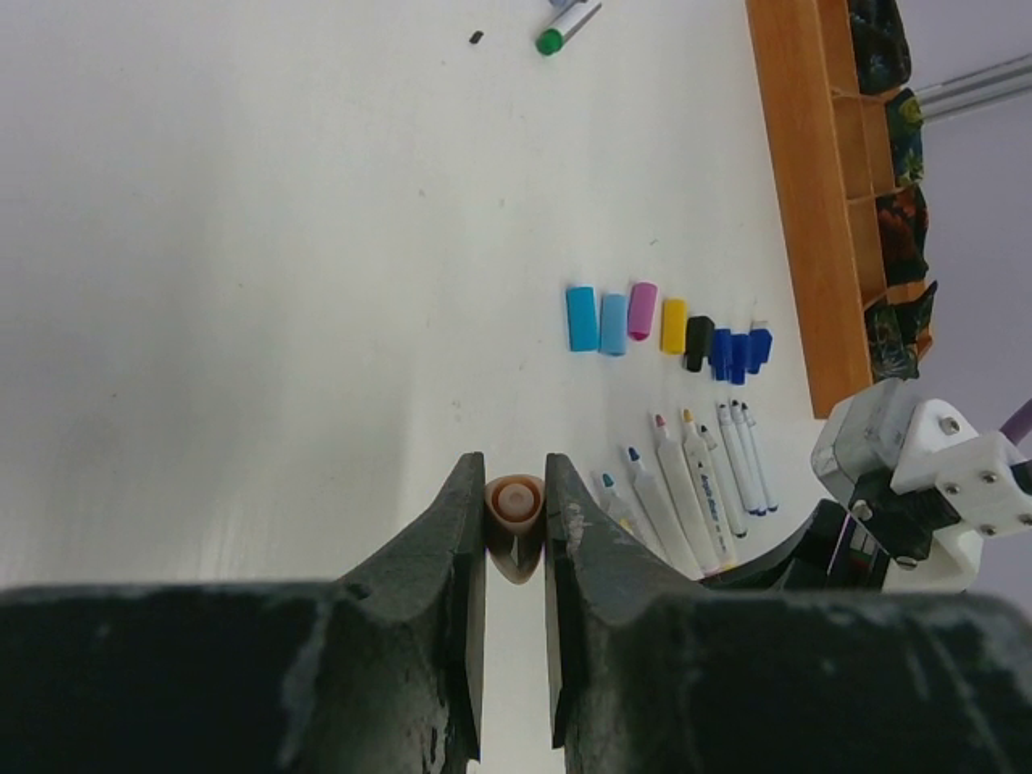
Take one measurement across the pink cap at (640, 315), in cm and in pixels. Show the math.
True size ≈ 3.2 cm
Edge pixels: (637, 341), (645, 283)
Size in the image = √((645 - 637)² + (341 - 283)²) = 59 px
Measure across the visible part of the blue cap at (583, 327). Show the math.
True size ≈ 3.0 cm
Edge pixels: (580, 287), (585, 350)
Size in the image = √((585 - 580)² + (350 - 287)²) = 63 px
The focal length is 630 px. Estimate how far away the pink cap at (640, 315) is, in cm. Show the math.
Distance from the camera = focal length · true size / size in the image = 630 · 3.2 / 59 = 34.2 cm
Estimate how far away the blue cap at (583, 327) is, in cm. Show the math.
Distance from the camera = focal length · true size / size in the image = 630 · 3.0 / 63 = 30.0 cm
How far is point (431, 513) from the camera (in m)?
0.105
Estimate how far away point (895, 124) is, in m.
0.580
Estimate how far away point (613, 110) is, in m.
0.337
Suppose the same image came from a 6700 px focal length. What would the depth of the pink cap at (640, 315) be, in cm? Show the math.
Distance from the camera = focal length · true size / size in the image = 6700 · 3.2 / 59 = 363.4 cm
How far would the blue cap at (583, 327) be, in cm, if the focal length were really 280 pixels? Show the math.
Distance from the camera = focal length · true size / size in the image = 280 · 3.0 / 63 = 13.3 cm
